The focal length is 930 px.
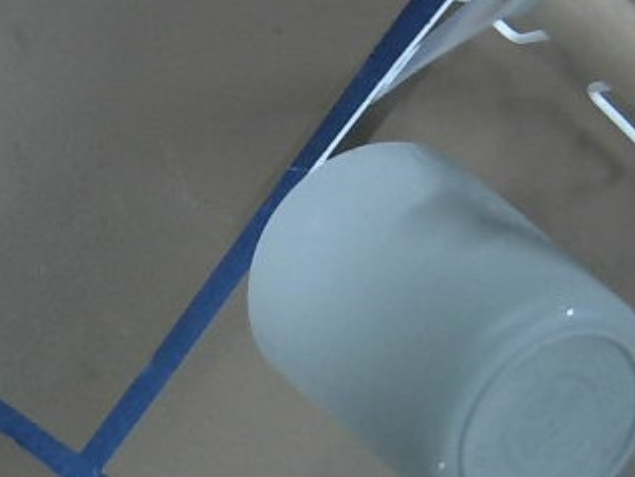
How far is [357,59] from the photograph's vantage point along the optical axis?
0.332 metres

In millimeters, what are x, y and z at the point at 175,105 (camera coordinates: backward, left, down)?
(-328, 50, -47)

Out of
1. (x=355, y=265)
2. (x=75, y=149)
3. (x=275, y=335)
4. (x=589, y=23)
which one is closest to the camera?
(x=589, y=23)

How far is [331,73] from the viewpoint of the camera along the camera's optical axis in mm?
332

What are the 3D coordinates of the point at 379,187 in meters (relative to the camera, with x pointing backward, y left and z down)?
(-0.219, -0.015, -0.012)

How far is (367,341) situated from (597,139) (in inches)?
7.00

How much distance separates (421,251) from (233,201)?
142mm

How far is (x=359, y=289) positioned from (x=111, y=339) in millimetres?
153

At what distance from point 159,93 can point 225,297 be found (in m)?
0.076

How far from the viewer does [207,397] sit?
13.09 inches

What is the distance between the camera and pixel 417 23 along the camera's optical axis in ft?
1.093

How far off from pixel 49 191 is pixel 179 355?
0.074m

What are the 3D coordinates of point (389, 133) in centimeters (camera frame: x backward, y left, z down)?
(-33.4, -2.6, -3.8)

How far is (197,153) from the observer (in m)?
0.329

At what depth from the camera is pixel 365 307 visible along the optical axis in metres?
0.201

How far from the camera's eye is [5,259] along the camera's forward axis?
0.326 metres

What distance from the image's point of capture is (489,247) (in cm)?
19.3

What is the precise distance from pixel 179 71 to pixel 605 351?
0.196m

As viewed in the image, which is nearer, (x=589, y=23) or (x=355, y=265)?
(x=589, y=23)

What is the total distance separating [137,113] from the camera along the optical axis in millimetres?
327

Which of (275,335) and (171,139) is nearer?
(275,335)

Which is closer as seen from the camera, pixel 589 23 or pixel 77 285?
pixel 589 23

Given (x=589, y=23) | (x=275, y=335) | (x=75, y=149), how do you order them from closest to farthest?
1. (x=589, y=23)
2. (x=275, y=335)
3. (x=75, y=149)
